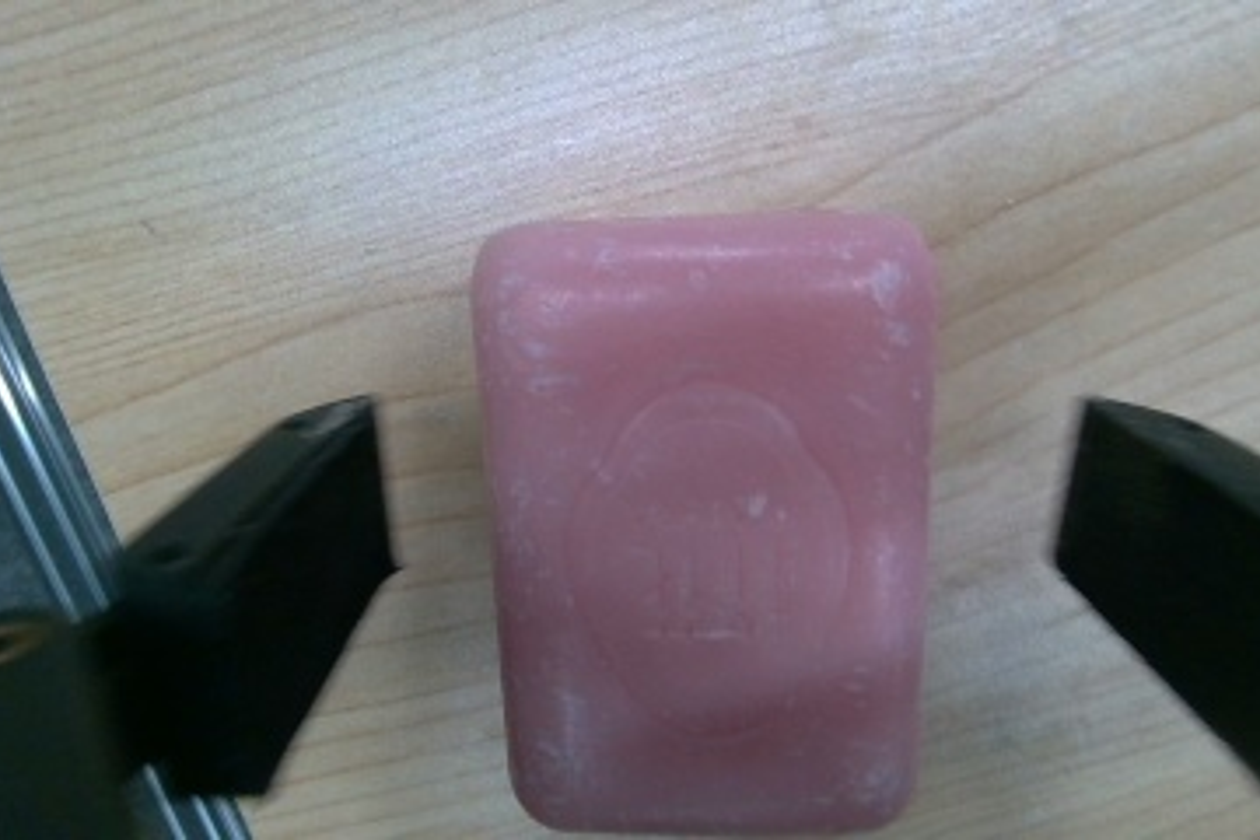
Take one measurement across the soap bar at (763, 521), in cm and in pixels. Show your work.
True size ~ 4.9 cm
Endpoints: (498, 521), (925, 521)
Size in the image = 925 - 498 = 427 px
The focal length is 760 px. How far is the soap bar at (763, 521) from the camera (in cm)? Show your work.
Distance = focal length * true size / size in the image = 760 * 4.9 / 427 = 8.7 cm
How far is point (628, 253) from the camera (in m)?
0.083
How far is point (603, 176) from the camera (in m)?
0.107
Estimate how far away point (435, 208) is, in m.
0.109
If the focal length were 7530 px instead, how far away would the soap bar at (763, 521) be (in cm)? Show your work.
Distance = focal length * true size / size in the image = 7530 * 4.9 / 427 = 86.4 cm
